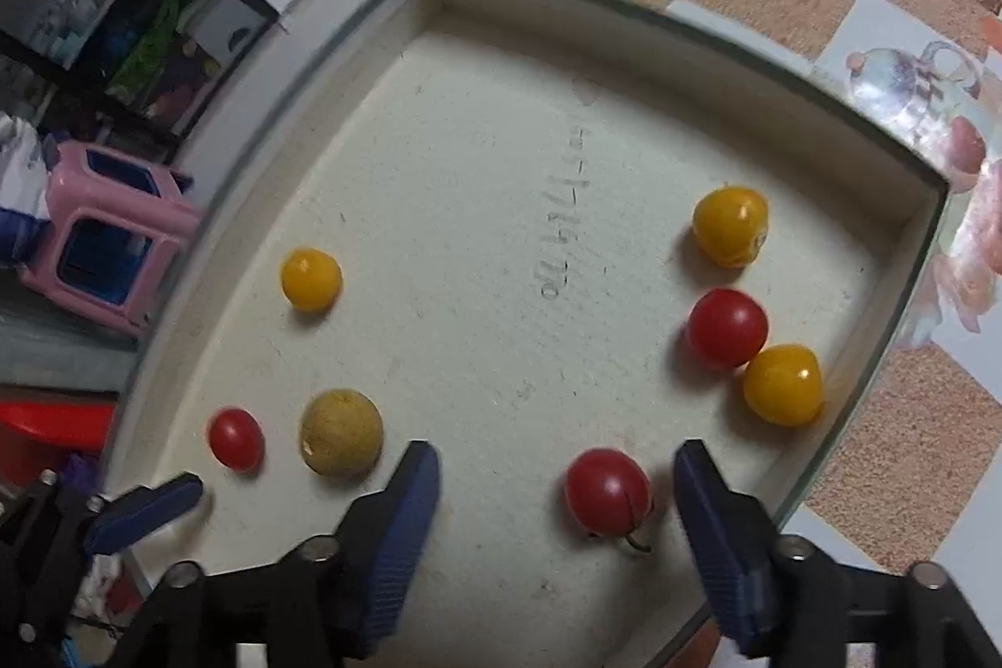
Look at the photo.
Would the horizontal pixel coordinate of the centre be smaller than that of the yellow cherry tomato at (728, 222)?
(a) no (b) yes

b

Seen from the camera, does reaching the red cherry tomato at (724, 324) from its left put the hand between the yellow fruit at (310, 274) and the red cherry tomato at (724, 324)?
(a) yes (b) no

a

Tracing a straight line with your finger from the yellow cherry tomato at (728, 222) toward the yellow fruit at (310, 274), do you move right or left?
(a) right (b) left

b

